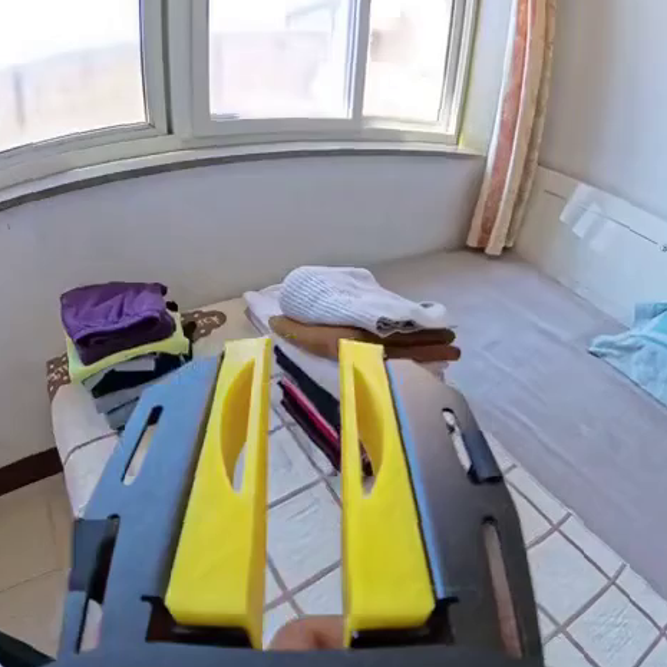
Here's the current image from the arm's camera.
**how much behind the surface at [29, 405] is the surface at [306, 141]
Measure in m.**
0.40 m.

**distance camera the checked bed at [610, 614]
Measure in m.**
0.67 m.

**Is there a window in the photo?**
Yes, there is

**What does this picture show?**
A black and yellow gripper is held in front of a bed with stacks of folded clothes on it, beside a wide window with a striped curtain.

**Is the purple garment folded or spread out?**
Folded

